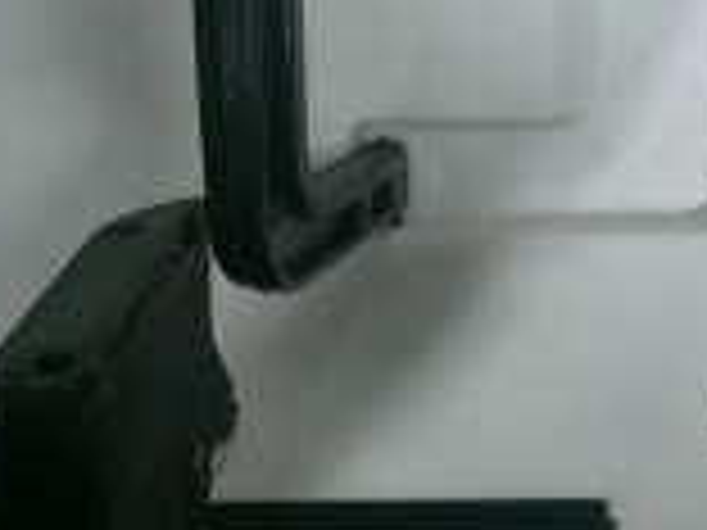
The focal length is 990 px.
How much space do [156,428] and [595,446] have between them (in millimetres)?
89

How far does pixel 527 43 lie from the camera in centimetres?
14.0

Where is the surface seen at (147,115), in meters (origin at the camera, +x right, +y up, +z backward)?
(-0.030, 0.022, -0.146)

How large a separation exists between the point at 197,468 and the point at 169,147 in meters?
0.061

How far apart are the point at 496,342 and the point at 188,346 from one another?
0.219 ft

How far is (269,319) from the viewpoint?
5.99 inches

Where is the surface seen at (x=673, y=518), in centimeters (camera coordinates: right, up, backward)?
(5.2, -4.1, -15.8)

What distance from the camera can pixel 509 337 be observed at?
0.497ft

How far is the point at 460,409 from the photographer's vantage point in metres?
0.155

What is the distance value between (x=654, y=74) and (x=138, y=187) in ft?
0.256

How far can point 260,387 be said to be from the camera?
156 millimetres

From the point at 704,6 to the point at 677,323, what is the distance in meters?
0.047

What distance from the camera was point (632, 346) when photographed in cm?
15.1

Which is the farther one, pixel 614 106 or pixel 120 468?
pixel 614 106

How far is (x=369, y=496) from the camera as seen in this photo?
160 millimetres

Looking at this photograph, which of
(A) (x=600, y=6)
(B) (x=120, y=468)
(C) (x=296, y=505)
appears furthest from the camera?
(C) (x=296, y=505)

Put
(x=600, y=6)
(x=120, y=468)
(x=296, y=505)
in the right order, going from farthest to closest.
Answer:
(x=296, y=505)
(x=600, y=6)
(x=120, y=468)

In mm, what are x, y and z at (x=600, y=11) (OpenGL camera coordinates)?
(35, 36, -138)

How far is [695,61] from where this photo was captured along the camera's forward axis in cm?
13.9

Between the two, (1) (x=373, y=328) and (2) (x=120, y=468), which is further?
(1) (x=373, y=328)

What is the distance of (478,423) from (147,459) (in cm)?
8.0

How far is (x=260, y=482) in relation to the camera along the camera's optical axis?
0.527 feet
